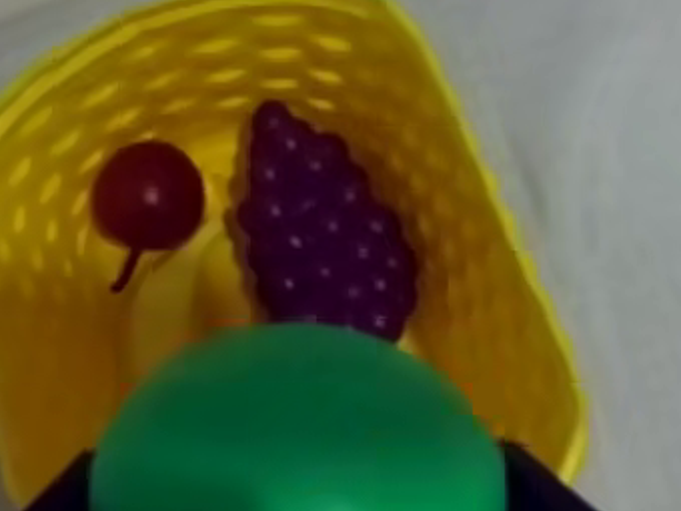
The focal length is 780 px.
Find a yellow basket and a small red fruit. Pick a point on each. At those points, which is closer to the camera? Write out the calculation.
Yellow basket: pixel (9, 171), depth ≈ 31.5 cm
Small red fruit: pixel (151, 193), depth ≈ 35.0 cm
Depths: 31.5 < 35.0
Closer: yellow basket
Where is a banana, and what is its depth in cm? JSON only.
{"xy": [177, 301], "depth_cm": 37.1}
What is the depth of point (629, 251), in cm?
35.5
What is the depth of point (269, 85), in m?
0.344
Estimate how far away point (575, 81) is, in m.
0.375
